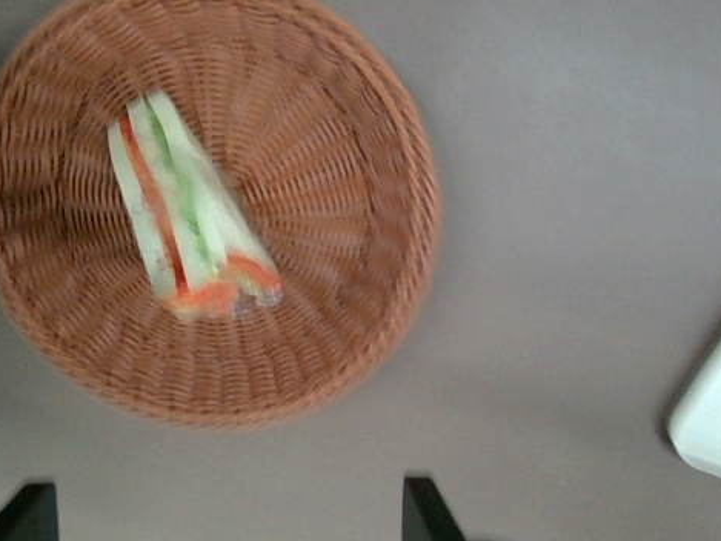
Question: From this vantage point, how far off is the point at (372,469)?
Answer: 492 mm.

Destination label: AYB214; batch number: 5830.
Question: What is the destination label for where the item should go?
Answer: The destination label is AYB214.

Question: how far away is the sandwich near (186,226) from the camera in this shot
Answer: 309 mm.

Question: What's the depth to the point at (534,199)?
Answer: 430 mm.

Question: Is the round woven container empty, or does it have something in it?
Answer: It has something in it.

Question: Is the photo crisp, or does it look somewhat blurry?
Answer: The photo looks somewhat blurry.

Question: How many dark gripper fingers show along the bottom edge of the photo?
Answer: Two fingers.

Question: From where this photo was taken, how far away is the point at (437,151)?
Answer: 413 mm.

